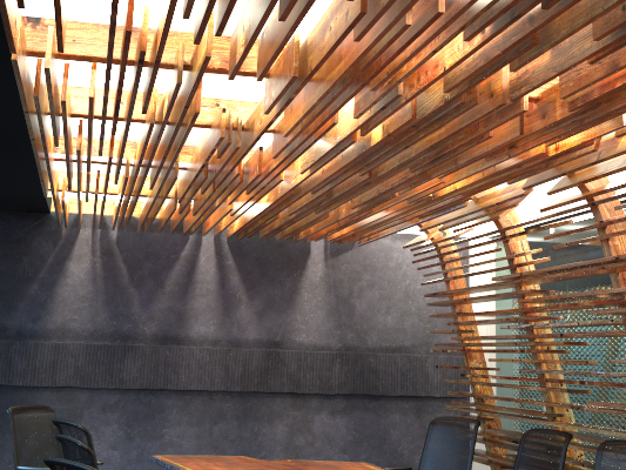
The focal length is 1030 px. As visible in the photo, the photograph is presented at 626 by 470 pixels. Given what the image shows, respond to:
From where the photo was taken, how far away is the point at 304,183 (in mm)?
8084

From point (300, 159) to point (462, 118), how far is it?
188cm

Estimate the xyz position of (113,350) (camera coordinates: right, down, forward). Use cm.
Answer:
(-210, 119, 1116)

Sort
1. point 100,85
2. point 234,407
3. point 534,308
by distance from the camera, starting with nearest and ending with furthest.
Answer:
point 100,85 < point 534,308 < point 234,407

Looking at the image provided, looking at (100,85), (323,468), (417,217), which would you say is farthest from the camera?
(417,217)

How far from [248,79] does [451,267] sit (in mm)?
3864

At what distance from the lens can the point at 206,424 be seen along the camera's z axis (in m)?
11.3

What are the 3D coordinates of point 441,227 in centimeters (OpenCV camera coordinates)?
(117, -8, 951)

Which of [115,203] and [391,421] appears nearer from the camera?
[115,203]

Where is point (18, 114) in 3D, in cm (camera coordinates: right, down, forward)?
(-179, -73, 623)

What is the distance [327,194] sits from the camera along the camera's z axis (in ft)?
27.3

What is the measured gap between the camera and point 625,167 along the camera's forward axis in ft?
20.3

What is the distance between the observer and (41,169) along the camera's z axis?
24.7ft

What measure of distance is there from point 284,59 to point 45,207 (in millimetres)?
6245

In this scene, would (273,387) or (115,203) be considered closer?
(115,203)

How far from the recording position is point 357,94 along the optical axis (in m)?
5.43

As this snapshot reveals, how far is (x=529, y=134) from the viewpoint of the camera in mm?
5764

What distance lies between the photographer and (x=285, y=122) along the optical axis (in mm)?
5955

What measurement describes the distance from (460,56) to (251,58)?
139cm

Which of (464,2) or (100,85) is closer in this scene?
(464,2)

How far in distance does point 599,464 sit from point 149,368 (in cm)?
566

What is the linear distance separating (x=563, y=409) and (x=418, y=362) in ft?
10.8

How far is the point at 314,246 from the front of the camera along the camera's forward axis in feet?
38.6
